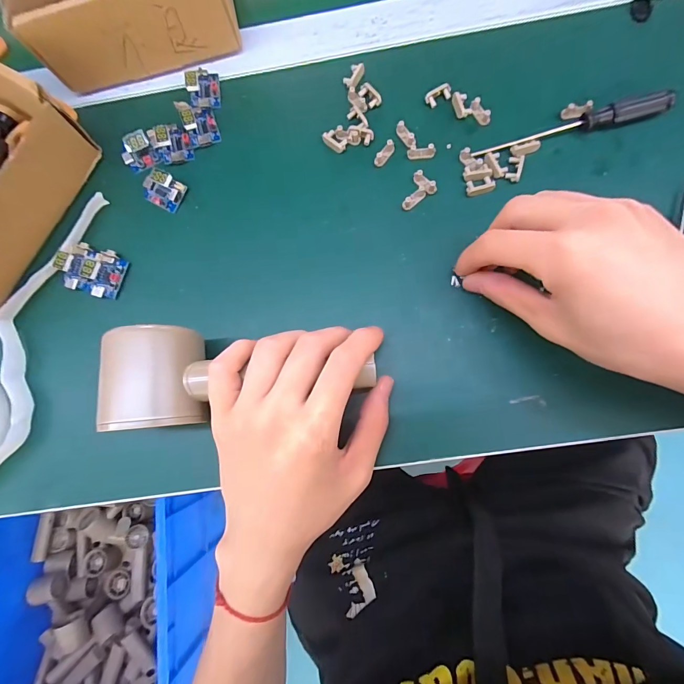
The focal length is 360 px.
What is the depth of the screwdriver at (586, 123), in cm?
24.5
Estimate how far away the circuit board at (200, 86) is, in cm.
27.3
